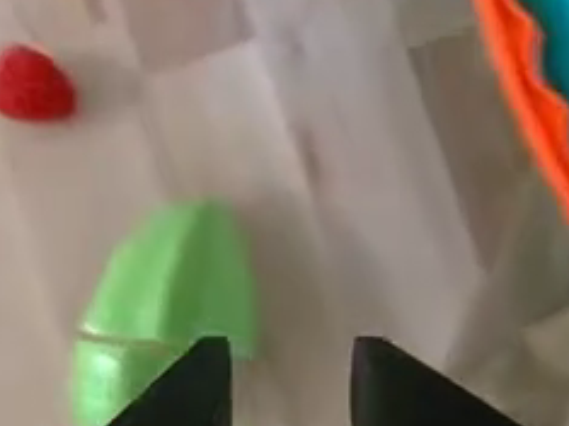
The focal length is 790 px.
### Which object, the surface at (x=47, y=248) or the surface at (x=168, y=277), has more distance to the camera?
The surface at (x=47, y=248).

### please estimate depth for the surface at (x=376, y=424)
9.1 cm.

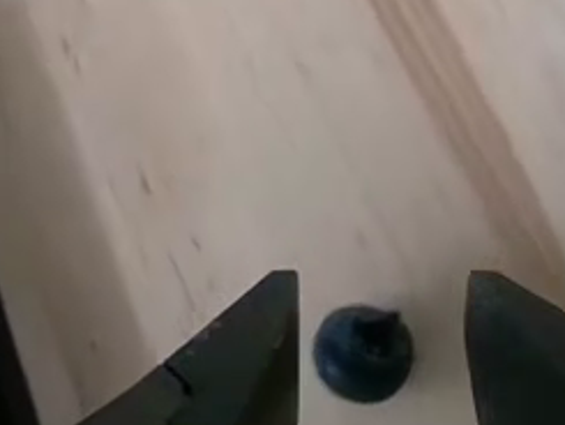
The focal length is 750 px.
### please estimate depth for the surface at (x=441, y=84)
12.1 cm.

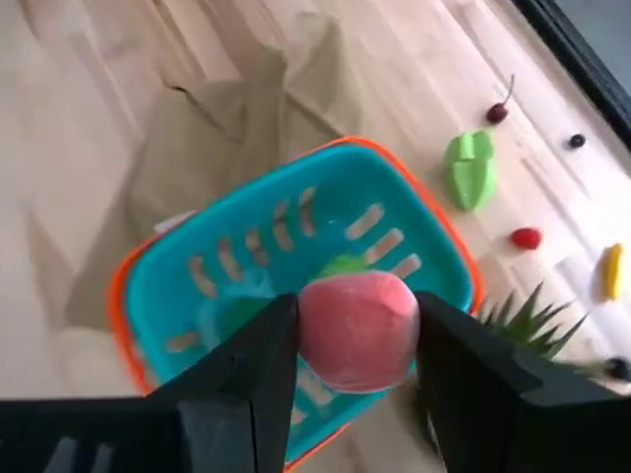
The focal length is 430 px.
### please estimate depth for the surface at (x=275, y=447)
7.5 cm.

